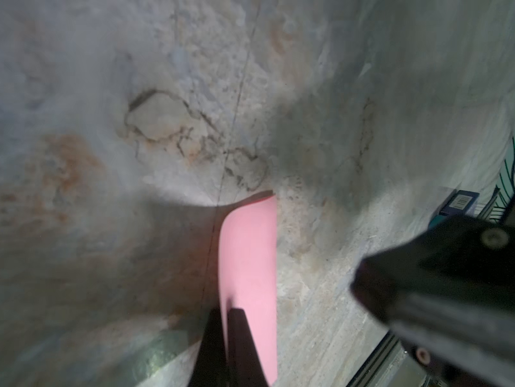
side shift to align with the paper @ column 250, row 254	Right by 1.1 cm.
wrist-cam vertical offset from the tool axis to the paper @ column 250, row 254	Up by 2.2 cm.
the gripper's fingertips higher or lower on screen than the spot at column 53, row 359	Higher.
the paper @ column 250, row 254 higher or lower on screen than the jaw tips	Higher.
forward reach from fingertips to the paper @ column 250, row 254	1.4 cm.
